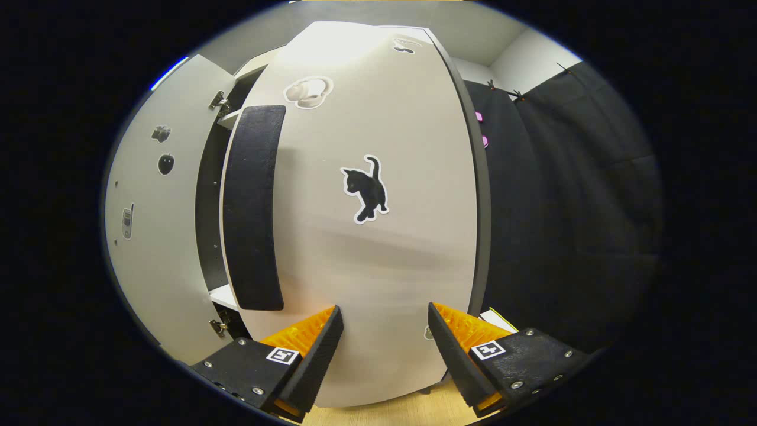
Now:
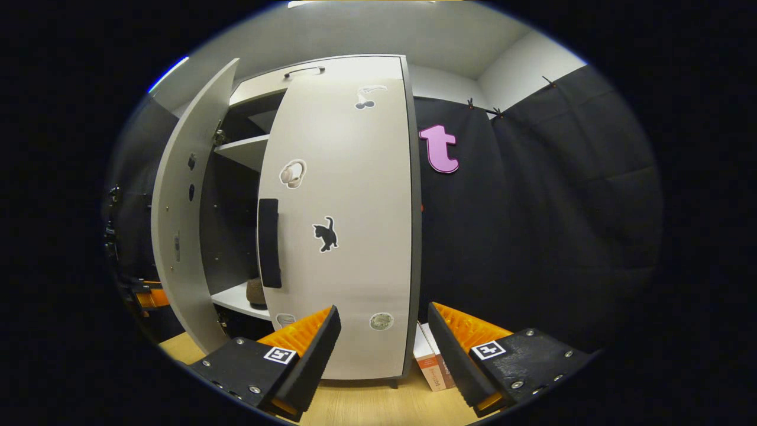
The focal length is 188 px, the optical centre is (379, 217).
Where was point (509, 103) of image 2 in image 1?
[528, 87]
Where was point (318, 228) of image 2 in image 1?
[352, 175]
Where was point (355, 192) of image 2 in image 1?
[406, 131]
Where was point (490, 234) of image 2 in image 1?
[525, 218]
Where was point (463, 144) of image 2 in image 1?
[490, 123]
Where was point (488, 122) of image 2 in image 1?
[511, 103]
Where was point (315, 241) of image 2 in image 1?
[347, 199]
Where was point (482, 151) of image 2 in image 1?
[509, 130]
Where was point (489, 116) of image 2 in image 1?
[511, 97]
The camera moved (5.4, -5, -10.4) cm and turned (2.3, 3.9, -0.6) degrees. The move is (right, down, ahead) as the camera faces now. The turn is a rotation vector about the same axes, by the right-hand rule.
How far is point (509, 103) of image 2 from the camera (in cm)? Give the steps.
Match in image 1: (528, 87)
Lens distortion: too large to triangulate
Depth by eye ≈ 104.5 cm
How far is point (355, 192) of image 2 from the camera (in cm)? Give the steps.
Match in image 1: (406, 131)
Lens distortion: too large to triangulate
Depth by eye ≈ 28.8 cm
